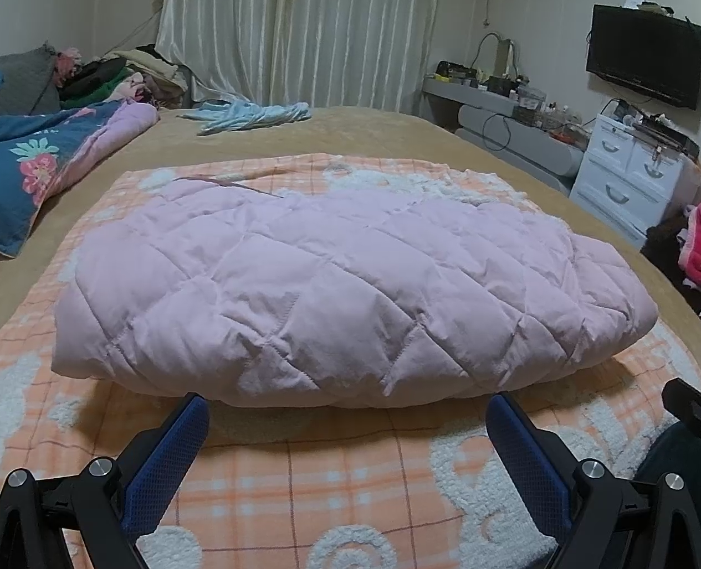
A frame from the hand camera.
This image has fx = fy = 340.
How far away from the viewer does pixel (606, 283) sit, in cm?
28.1

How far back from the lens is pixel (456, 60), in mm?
2610

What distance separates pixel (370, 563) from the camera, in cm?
16.8

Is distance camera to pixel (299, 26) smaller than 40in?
No.

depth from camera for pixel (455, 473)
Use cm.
22.2

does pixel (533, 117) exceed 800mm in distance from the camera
Yes.

